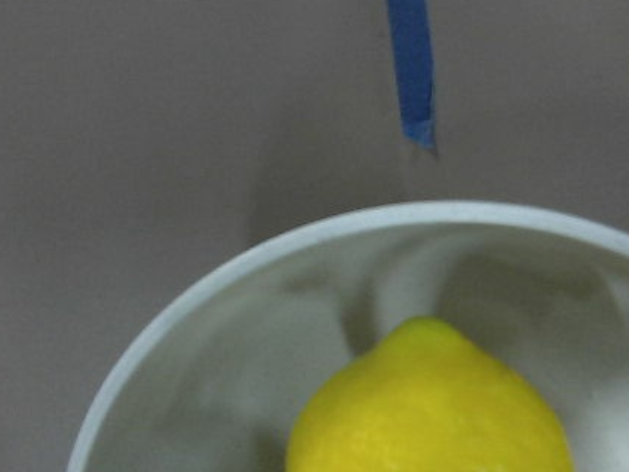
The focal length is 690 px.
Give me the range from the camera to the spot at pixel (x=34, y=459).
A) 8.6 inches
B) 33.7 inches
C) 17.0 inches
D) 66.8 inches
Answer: A)
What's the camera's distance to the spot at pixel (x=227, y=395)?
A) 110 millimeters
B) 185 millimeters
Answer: B)
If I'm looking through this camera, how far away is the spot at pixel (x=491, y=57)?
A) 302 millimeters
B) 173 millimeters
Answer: B)
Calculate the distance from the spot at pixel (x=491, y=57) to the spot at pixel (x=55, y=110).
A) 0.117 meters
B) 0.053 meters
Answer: A)
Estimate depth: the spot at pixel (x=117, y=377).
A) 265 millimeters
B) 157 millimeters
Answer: B)
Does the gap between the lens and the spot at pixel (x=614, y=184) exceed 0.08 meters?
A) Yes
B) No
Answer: A)
